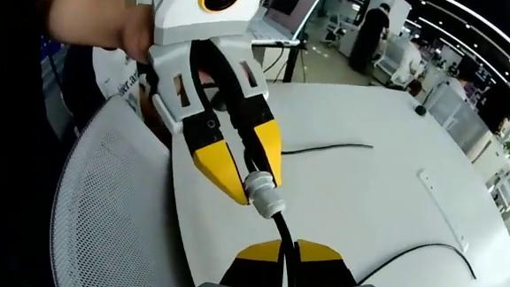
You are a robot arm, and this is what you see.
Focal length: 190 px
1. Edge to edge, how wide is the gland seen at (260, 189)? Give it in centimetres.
1.9 cm
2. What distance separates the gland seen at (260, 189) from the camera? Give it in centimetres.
11.8 cm
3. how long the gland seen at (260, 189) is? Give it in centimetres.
3.1 cm
